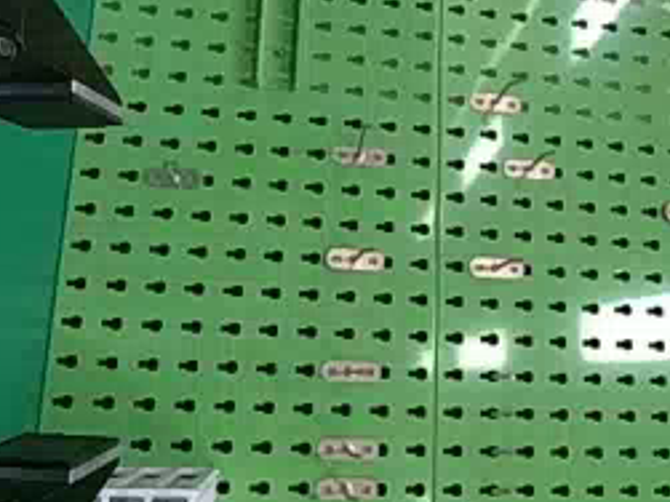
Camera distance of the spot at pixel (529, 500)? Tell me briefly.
In camera coordinates, the spot at pixel (529, 500) has a depth of 28.8in.
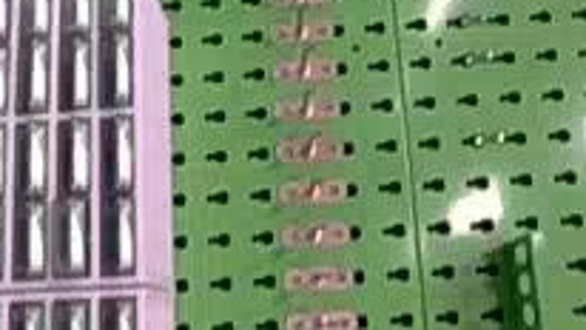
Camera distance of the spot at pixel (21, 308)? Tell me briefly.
In camera coordinates, the spot at pixel (21, 308) has a depth of 21.1in.
